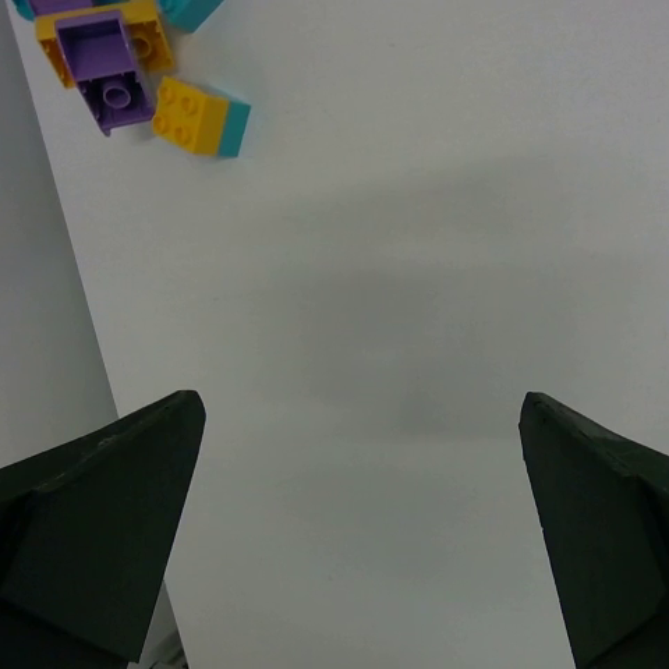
If an object sitting exactly at the photo's centre swapped places with the purple lego at (95, 45), which way would that object move, right or left?
left
Suppose a robot must pull the yellow lego at (191, 117), not push it, so it lines up with the image centre. Which side of the yellow lego at (191, 117) should the gripper hold, right or left?
right
